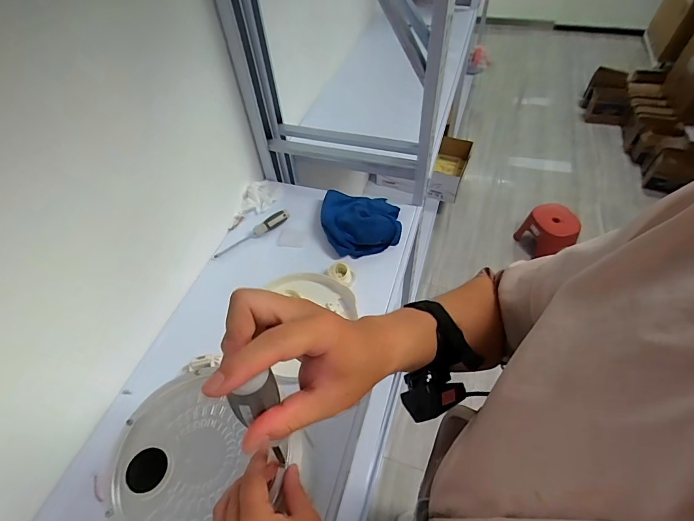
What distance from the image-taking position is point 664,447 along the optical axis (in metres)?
0.184

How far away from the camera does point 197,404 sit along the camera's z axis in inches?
17.11

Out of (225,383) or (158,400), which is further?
(158,400)

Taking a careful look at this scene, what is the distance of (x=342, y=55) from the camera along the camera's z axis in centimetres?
105.2

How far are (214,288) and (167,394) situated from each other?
0.355 meters

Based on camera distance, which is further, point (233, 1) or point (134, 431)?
point (233, 1)

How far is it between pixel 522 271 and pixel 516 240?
1851 mm

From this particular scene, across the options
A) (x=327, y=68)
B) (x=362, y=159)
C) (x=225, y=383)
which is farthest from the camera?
(x=327, y=68)

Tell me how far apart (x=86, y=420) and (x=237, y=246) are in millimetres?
417

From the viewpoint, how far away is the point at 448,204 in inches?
84.99

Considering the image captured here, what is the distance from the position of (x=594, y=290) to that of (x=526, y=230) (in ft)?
6.231

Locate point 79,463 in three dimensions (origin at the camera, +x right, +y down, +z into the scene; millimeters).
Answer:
(-415, 315, 586)

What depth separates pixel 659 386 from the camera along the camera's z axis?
20.6 cm

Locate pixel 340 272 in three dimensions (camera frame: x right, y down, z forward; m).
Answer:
(-0.013, 0.024, 0.767)

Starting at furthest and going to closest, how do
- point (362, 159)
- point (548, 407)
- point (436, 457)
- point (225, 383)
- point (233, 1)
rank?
1. point (362, 159)
2. point (233, 1)
3. point (436, 457)
4. point (548, 407)
5. point (225, 383)

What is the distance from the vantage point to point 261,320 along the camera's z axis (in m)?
0.248

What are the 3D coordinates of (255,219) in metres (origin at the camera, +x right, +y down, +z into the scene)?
(-0.217, -0.097, 0.897)

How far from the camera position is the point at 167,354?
703mm

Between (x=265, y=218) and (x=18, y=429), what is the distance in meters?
0.573

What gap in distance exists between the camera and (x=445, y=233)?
6.922ft

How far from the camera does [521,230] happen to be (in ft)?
6.641

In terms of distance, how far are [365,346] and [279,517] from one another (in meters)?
0.170

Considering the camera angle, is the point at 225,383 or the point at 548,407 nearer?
the point at 225,383
